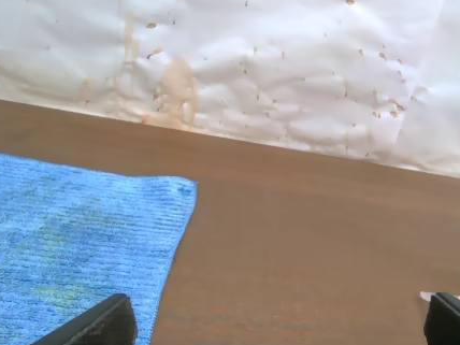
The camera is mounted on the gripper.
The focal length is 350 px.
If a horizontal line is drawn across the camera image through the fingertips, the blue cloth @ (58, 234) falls above it.
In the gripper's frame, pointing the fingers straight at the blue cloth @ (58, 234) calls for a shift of 0.217 m to the left and 0.115 m down.
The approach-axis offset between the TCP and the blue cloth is 0.191 m.
